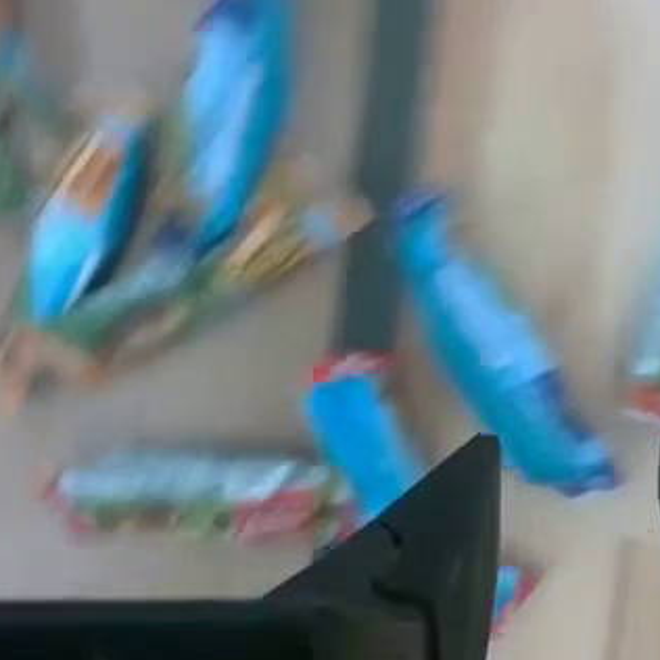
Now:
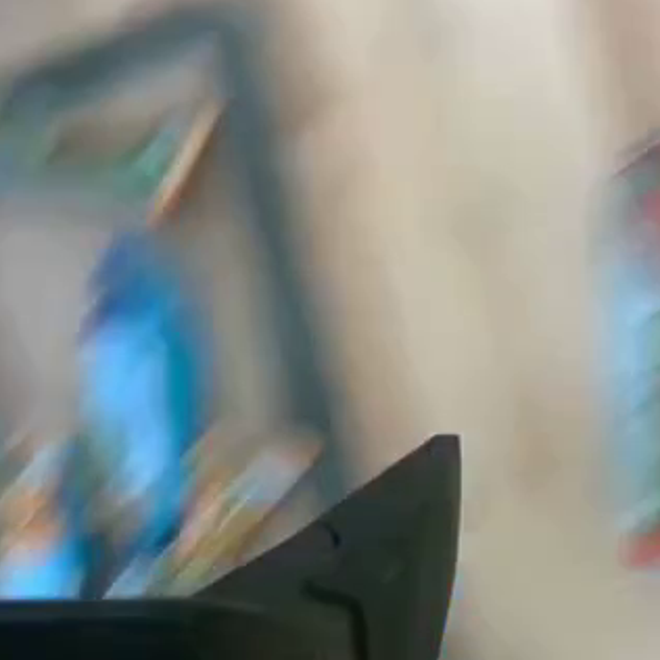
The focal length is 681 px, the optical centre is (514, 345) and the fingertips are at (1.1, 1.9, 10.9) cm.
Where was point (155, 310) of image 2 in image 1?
[262, 30]
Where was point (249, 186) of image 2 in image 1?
out of view
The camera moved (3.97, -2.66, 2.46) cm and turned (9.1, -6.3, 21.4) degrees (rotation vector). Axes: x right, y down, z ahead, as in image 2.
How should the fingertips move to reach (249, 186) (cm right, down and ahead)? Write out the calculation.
Same point in image 1: out of view, so can't triangulate
Depth ~ 26.3 cm
Right of the camera = (x - centre x) * depth / focal length = (249 - 514) * 26.3 / 681 = -10.2 cm
Down from the camera = (y - centre y) * depth / focal length = (186 - 345) * 26.3 / 681 = -6.1 cm
Offset = (right, down, depth) - fingertips = (-10.2, -6.1, 26.3) - (1.1, 1.9, 10.9) = (-11.3, -8.0, 15.4) cm
Between the fingers? no
